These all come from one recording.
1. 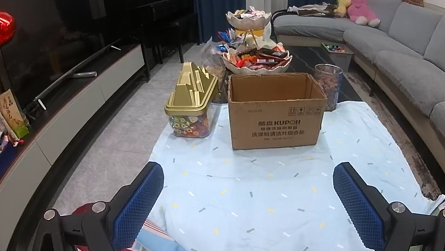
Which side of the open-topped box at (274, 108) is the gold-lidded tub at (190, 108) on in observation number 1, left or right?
left
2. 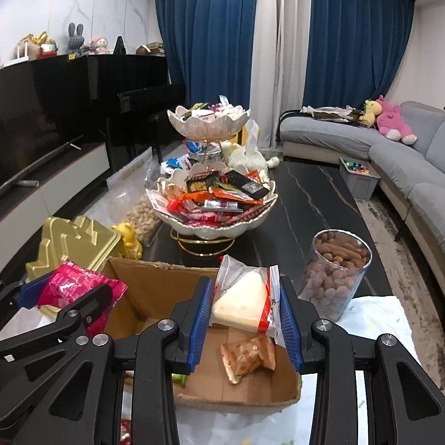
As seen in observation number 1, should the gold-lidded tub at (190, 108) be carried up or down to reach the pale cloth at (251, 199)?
down
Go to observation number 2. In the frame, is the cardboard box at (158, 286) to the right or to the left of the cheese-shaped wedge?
left
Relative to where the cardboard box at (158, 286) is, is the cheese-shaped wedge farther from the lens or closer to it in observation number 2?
closer
